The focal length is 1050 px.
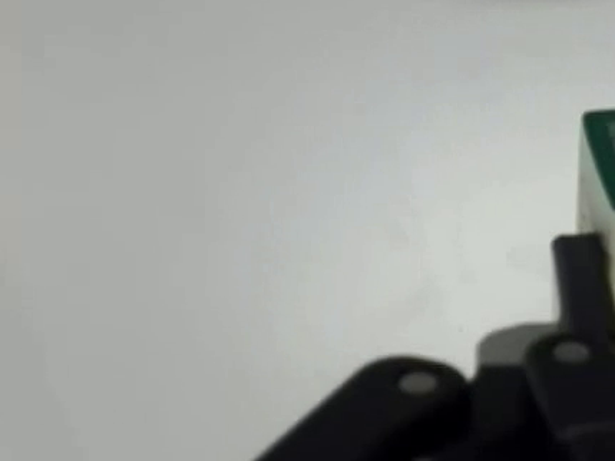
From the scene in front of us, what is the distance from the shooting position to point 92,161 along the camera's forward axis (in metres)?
0.263

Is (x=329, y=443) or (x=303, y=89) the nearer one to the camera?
(x=329, y=443)

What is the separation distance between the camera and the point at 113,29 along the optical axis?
0.248m

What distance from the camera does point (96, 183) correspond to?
265 mm

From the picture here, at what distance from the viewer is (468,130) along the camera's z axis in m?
0.249

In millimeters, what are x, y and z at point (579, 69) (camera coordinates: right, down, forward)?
(64, -38, 239)

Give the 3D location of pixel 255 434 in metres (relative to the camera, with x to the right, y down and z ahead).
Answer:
(-0.013, 0.054, 0.293)

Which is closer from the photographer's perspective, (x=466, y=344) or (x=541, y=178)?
(x=541, y=178)

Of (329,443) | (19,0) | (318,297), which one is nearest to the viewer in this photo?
(329,443)

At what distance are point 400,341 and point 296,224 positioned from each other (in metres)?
0.042

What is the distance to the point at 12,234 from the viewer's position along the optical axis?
273 mm

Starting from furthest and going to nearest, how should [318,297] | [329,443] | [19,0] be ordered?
[318,297]
[19,0]
[329,443]

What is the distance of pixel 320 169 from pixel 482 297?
5.3cm

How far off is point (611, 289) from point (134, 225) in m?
0.152

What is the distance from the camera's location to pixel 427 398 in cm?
11.8

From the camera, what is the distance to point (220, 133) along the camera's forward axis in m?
0.256

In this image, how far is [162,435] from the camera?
29.6cm

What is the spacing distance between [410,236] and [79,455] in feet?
0.358

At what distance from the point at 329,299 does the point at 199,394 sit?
0.145 ft

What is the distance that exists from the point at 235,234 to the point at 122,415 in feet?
0.205

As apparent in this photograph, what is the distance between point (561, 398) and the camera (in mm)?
116

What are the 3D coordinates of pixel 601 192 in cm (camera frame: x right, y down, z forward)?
(4.4, -0.6, 15.5)
